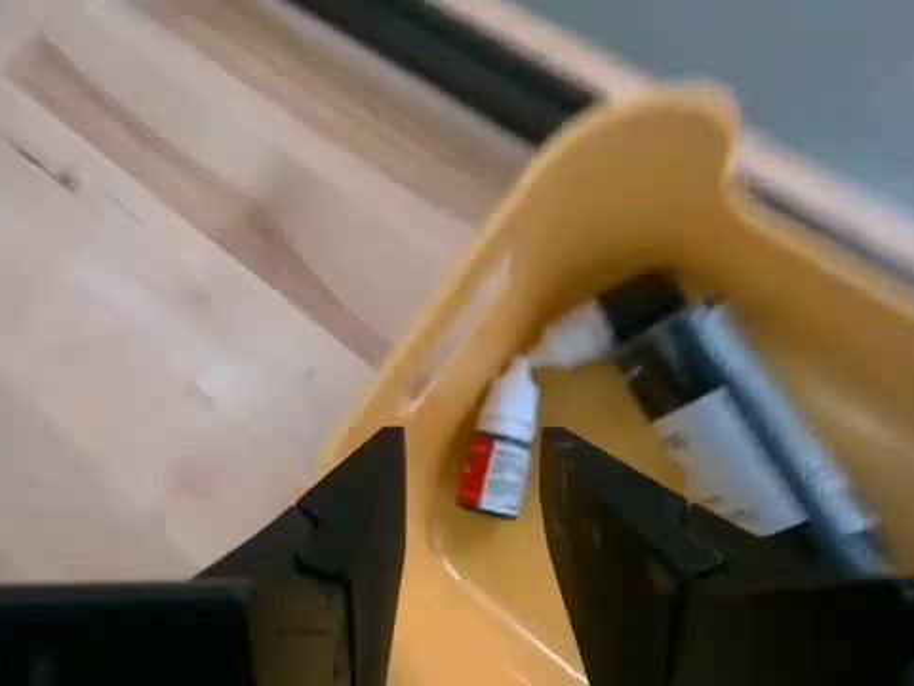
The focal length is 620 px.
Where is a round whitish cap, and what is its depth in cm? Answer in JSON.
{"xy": [509, 410], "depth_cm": 18.1}
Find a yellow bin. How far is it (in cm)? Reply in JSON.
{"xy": [623, 206], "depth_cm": 15.5}
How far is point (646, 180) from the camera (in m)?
0.147
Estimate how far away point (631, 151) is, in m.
0.138
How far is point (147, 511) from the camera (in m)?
0.213
